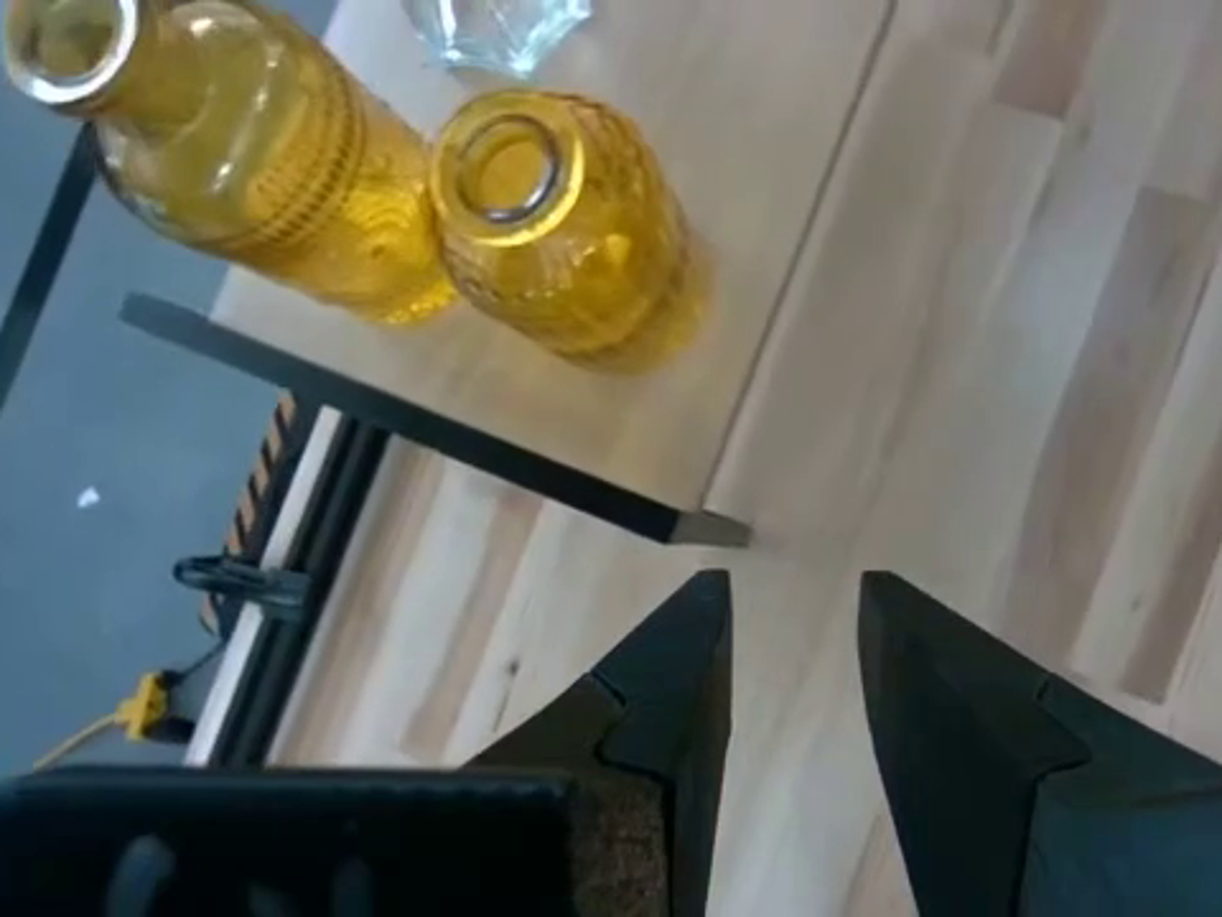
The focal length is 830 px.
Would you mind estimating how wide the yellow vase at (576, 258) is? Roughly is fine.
2 in
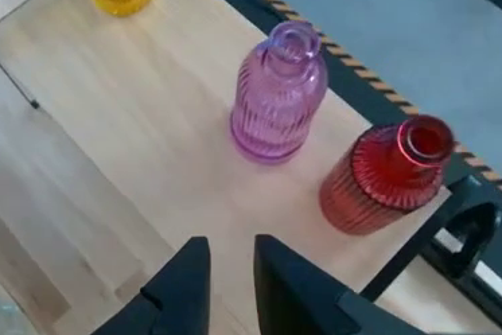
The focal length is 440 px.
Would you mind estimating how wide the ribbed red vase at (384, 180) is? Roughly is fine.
2 in
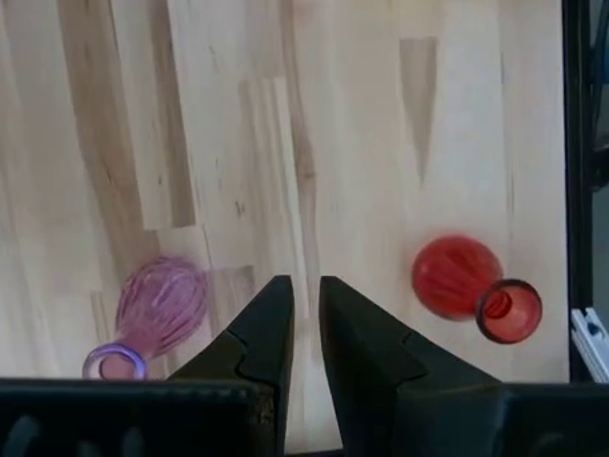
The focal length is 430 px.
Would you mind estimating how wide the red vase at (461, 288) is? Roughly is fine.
2 in
